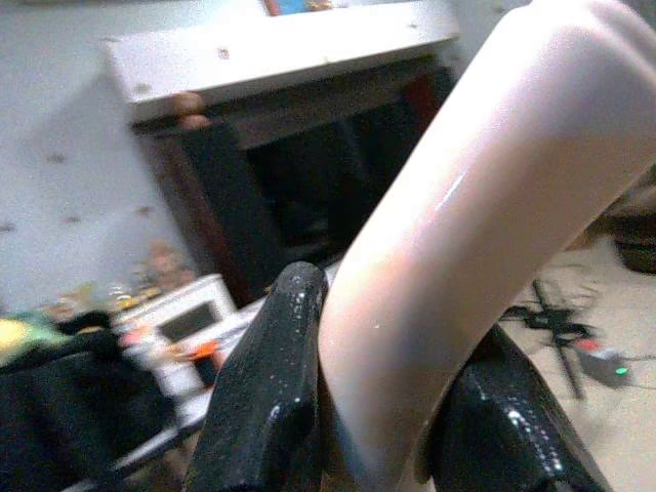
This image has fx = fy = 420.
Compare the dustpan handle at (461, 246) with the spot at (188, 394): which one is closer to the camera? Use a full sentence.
Between the dustpan handle at (461, 246) and the spot at (188, 394), the one that comes first in depth is the dustpan handle at (461, 246).

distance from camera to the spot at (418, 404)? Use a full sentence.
The distance from the camera to the spot at (418, 404) is 6.2 centimeters.

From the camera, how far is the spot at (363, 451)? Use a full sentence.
Measured from the camera, the spot at (363, 451) is 6.3 centimeters away.

